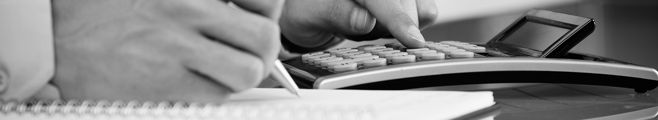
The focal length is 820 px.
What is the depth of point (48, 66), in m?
0.32
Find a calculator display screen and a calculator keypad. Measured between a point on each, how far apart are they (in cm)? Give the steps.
Calculator display screen: at (535, 35), depth ≈ 48.2 cm
Calculator keypad: at (388, 55), depth ≈ 43.6 cm
Offset across the image ≈ 9.0 cm
Depth offset = 48.2 − 43.6 = 4.6 cm
Straight-line distance = √(offset across the image² + depth offset²) = √(9.0² + 4.6²) = 10.1 cm
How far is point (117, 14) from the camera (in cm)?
32.0
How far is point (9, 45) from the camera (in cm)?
32.1
